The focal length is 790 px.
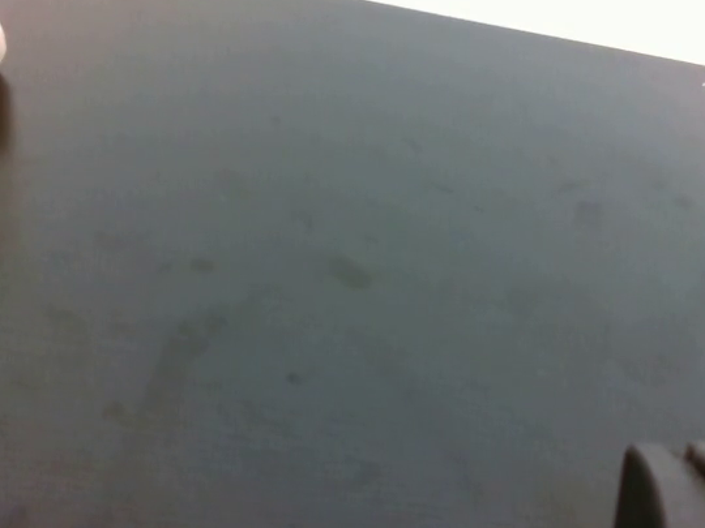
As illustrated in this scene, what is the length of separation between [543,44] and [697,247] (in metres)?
0.209

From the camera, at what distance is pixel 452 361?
1.027 feet

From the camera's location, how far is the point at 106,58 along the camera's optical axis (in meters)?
0.428

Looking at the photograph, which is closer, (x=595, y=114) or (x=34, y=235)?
(x=34, y=235)

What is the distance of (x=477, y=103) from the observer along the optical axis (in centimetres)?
47.1

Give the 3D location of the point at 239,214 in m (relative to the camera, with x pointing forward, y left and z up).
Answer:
(0.353, 0.050, 0.022)

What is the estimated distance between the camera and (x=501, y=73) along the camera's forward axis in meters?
0.507

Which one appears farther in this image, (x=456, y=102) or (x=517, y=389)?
(x=456, y=102)

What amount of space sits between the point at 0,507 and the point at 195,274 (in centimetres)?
11.7

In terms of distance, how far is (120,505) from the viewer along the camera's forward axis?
24.2 cm

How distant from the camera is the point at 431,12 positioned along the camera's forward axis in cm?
56.1

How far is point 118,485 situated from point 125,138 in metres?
0.186

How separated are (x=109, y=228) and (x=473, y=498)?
0.181 m

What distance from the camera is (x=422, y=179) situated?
40.2 cm

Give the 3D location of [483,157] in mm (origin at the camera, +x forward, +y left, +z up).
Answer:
(429, -71, 58)

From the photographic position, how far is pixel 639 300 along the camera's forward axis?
0.363 metres

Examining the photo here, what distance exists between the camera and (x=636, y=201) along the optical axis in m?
0.426

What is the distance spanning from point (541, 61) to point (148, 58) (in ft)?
0.833

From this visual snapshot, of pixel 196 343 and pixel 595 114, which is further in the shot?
pixel 595 114

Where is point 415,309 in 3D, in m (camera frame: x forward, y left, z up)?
(0.331, -0.027, -0.019)

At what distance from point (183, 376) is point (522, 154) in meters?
0.242
